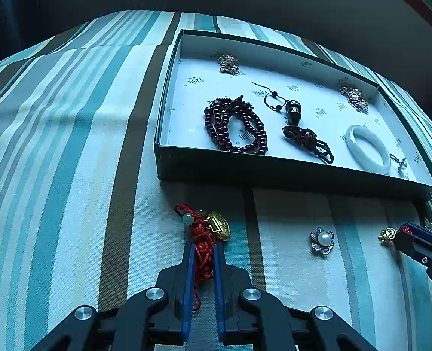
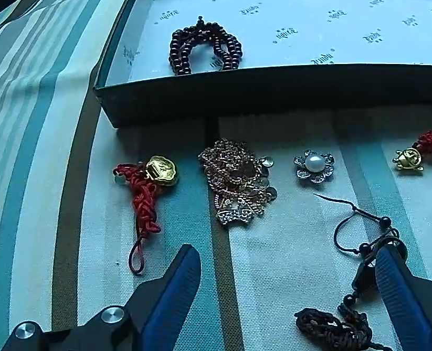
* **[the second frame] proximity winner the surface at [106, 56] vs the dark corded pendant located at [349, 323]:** the dark corded pendant located at [349, 323]
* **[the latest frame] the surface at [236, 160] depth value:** 17.1 cm
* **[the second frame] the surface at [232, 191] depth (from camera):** 16.7 cm
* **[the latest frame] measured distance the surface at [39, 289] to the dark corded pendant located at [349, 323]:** 15.8 cm
